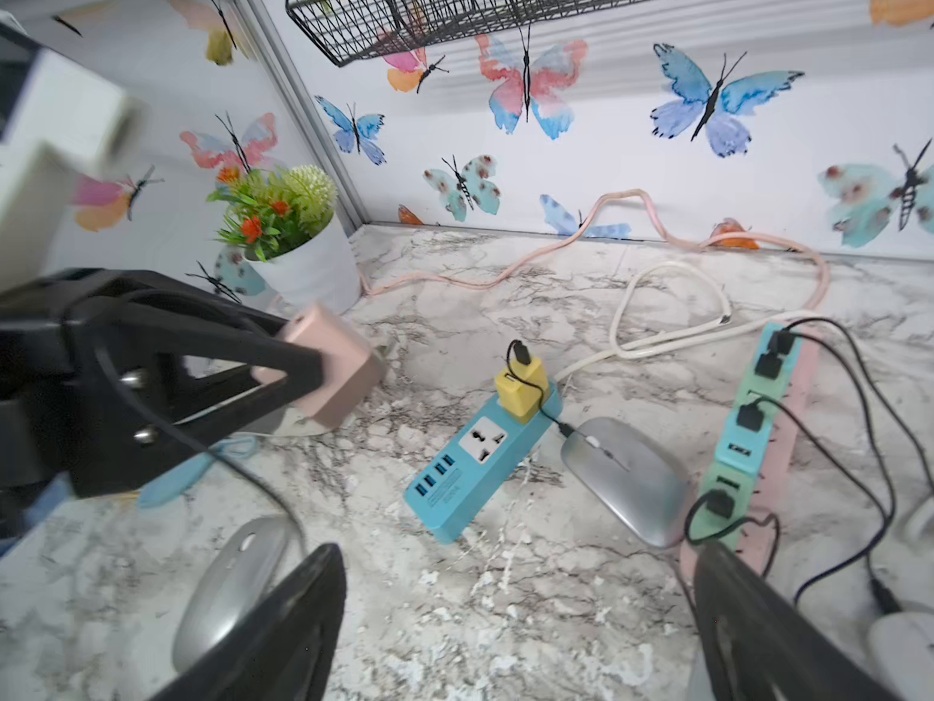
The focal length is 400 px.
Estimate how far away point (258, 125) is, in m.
0.647
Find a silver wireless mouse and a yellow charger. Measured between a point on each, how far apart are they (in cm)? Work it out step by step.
Silver wireless mouse: pixel (621, 473), depth ≈ 32.6 cm
Yellow charger: pixel (521, 388), depth ≈ 32.8 cm
Offset across the image ≈ 10.3 cm
Depth offset = 32.8 - 32.6 = 0.2 cm
Straight-line distance = √(offset across the image² + depth offset²) = √(10.3² + 0.2²) = 10.3 cm
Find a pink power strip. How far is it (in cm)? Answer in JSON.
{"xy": [797, 403], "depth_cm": 33.6}
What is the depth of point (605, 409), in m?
0.379
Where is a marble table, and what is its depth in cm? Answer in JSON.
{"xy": [491, 636], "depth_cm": 28.0}
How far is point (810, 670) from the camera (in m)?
0.065
